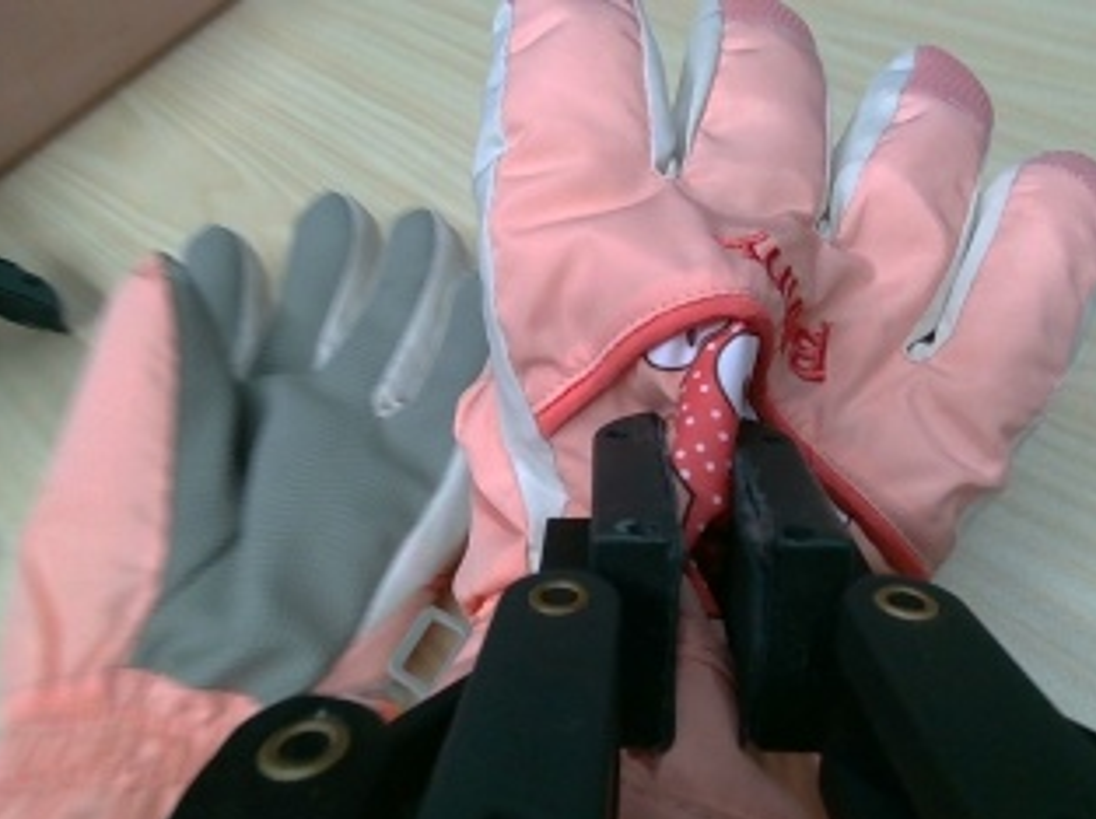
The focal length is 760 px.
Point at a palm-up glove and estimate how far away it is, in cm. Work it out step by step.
Position in the image: (250, 519)
Edges: (47, 480), (423, 605)
Apparent size = √((423 − 47)² + (605 − 480)²) = 396 px
Actual size ≈ 8.6 cm
Distance from the camera = focal length × actual size / apparent size = 760 × 8.6 / 396 = 16.5 cm
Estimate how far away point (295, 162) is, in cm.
28.5
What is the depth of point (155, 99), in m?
0.32
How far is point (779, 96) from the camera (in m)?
0.12
